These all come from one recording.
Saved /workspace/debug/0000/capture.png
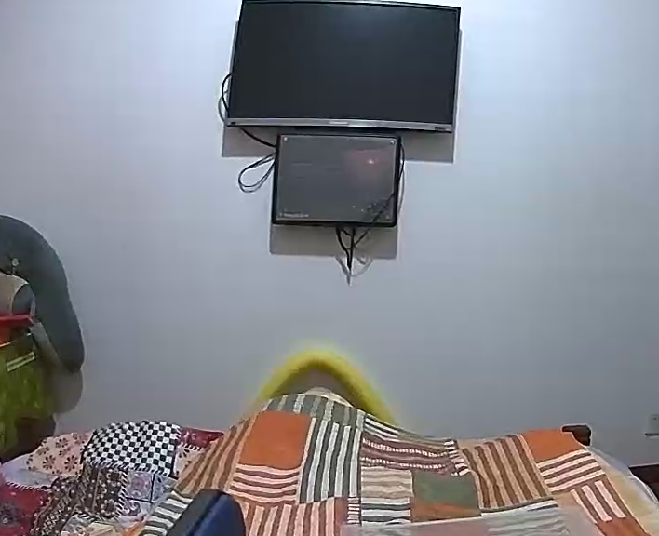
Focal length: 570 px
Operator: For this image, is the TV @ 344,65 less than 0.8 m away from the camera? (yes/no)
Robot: no
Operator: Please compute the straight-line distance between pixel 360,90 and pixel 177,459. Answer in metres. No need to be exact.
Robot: 1.2 m
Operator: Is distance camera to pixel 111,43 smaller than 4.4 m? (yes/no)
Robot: yes
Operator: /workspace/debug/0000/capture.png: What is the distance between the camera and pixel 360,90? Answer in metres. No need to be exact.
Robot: 1.7 m
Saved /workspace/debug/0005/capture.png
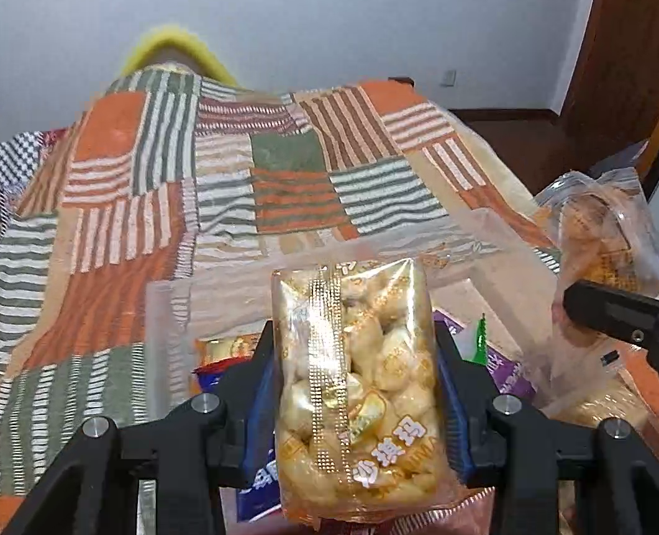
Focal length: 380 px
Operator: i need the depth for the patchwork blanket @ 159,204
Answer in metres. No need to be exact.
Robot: 0.5 m
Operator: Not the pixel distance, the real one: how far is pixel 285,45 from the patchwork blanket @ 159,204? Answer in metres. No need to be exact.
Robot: 1.1 m
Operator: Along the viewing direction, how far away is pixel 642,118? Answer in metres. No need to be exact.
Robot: 1.3 m
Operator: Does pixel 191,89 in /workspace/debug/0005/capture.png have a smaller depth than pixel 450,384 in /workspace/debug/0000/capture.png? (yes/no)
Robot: yes
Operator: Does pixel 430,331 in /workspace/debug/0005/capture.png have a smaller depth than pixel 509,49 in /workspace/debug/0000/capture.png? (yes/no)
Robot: yes
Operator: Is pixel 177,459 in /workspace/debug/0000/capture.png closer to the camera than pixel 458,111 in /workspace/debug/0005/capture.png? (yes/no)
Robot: yes
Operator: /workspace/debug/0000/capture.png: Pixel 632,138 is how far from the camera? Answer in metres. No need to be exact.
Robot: 1.8 m
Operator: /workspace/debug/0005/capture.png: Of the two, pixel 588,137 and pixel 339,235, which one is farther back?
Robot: pixel 588,137
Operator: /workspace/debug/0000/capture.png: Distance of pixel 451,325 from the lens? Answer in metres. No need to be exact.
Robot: 1.8 m
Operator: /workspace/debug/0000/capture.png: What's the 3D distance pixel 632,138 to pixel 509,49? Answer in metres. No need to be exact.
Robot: 0.5 m
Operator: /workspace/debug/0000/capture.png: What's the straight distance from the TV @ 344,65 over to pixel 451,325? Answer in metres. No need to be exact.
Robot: 0.9 m
